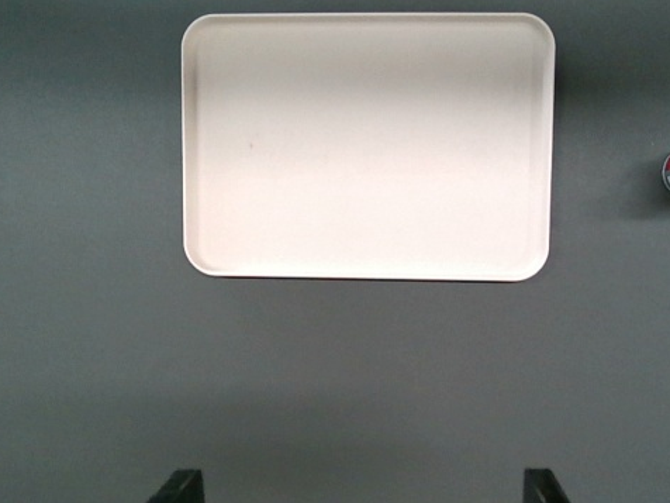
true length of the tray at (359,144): 37.8 cm
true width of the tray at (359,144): 26.7 cm
